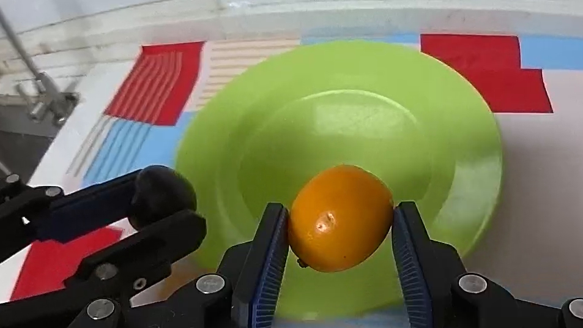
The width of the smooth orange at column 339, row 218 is 3.0 cm.
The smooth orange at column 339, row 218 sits 10.5 cm from the camera.
